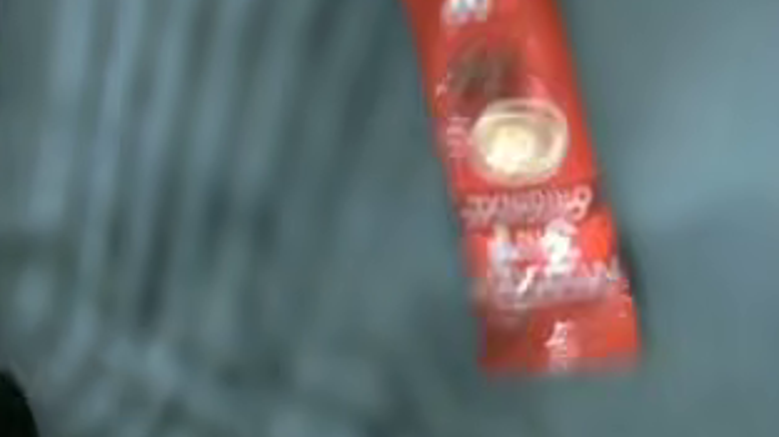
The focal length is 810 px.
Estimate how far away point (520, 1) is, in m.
0.153
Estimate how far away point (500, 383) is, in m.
0.188
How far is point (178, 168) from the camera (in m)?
0.182
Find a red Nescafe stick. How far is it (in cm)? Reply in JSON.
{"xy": [498, 53], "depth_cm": 15.6}
